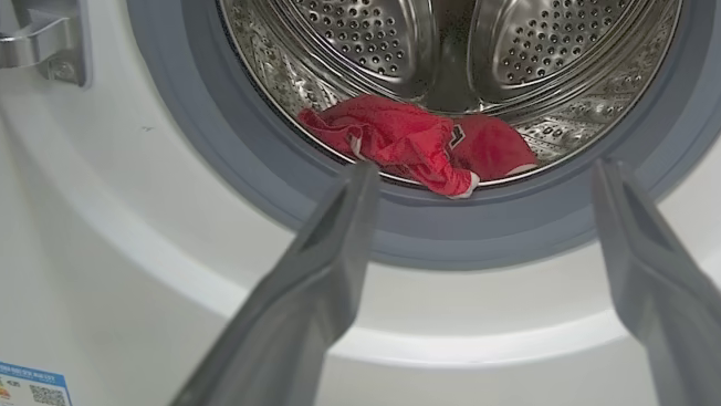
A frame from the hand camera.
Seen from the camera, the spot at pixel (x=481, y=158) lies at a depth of 507 millimetres.
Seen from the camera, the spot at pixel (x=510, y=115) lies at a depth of 688 millimetres.
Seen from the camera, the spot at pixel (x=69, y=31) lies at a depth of 320 millimetres.
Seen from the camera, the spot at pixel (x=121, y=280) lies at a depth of 414 millimetres.
